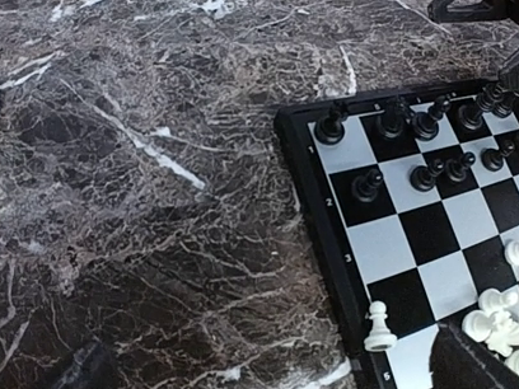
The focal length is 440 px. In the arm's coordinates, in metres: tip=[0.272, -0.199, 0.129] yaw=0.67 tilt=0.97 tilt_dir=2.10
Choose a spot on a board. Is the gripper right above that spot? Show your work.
Board: at (416, 251)
Spot straight below the gripper: (226, 364)
Offset right in the picture ~ 0.100 m
Offset up in the picture ~ 0.056 m
Picture right, in the arm's axes = (cos(yaw), sin(yaw)) = (cos(0.67), sin(0.67)) = (0.784, 0.621)
Picture up, in the arm's axes = (-sin(yaw), cos(yaw)) = (-0.621, 0.784)
Move = offset right * picture right + offset up * picture up = 0.100 * (0.784, 0.621) + 0.056 * (-0.621, 0.784) = (0.044, 0.106) m
Target = tip + move = (0.272, -0.199) + (0.044, 0.106) = (0.316, -0.093) m
Distance to move = sqrt(0.044**2 + 0.106**2) = 0.115 m
Lined up (within 0.02 m)? 0.115 >= 0.02, so no
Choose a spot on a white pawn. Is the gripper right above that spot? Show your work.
White pawn: at (379, 340)
Spot straight below the gripper: (226, 364)
Offset right in the picture ~ 0.069 m
Offset up in the picture ~ 0.009 m
Picture right, in the arm's axes = (cos(yaw), sin(yaw)) = (cos(0.67), sin(0.67)) = (0.784, 0.621)
Picture up, in the arm's axes = (-sin(yaw), cos(yaw)) = (-0.621, 0.784)
Move = offset right * picture right + offset up * picture up = 0.069 * (0.784, 0.621) + 0.009 * (-0.621, 0.784) = (0.049, 0.050) m
Target = tip + move = (0.272, -0.199) + (0.049, 0.050) = (0.321, -0.149) m
Distance to move = sqrt(0.049**2 + 0.050**2) = 0.070 m
Lined up (within 0.02 m)? 0.070 >= 0.02, so no
